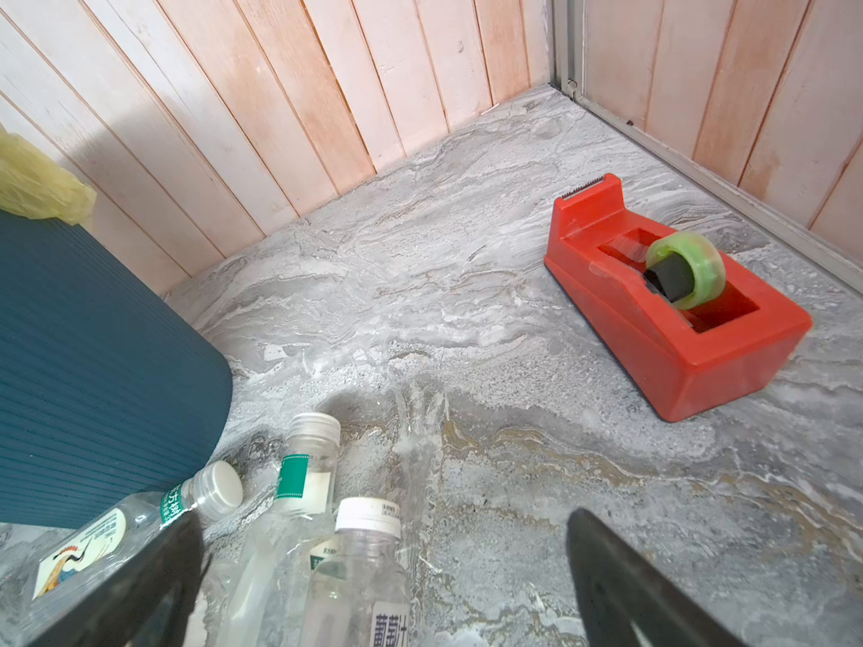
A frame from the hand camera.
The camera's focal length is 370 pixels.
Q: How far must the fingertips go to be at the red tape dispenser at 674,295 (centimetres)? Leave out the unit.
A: 20.6
